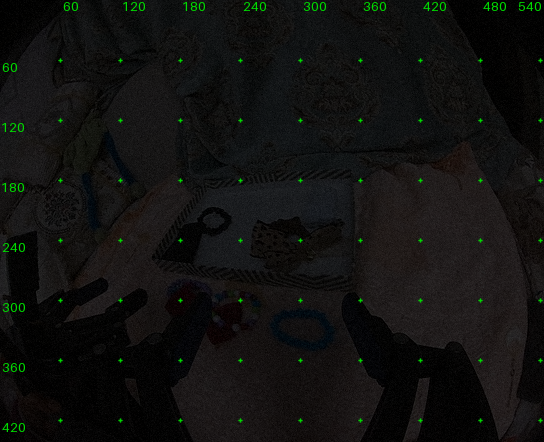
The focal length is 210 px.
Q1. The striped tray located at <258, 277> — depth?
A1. I'd estimate 10.2 inches.

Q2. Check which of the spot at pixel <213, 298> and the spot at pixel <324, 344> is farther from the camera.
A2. I think the spot at pixel <213, 298>.

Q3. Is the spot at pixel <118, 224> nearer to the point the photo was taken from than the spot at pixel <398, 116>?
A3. no

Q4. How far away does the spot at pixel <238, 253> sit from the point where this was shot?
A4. I'd say 13.0 inches.

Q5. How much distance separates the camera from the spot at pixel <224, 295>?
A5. 10.9 inches, roughly.

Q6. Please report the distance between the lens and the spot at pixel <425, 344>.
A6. Approximately 6.2 inches.

